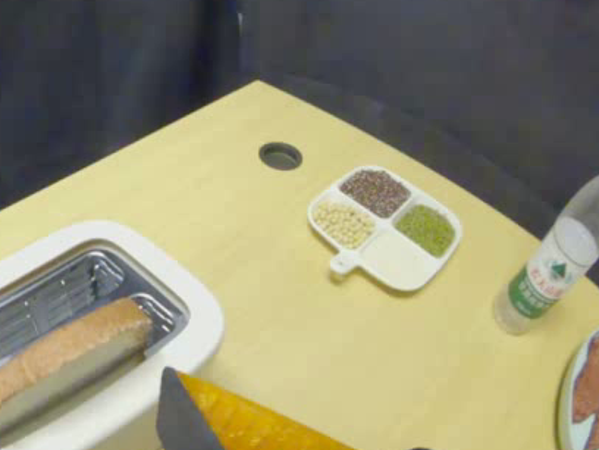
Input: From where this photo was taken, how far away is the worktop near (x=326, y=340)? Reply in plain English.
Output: That's 42.3 centimeters.
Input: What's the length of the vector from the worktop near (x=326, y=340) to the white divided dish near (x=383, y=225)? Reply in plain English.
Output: ~16.1 centimeters
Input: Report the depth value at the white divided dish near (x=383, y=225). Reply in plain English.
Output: Roughly 52.0 centimeters from the viewpoint.
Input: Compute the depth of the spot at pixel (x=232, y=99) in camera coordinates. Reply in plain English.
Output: Around 69.5 centimeters.
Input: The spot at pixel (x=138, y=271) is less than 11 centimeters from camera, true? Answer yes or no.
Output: No.
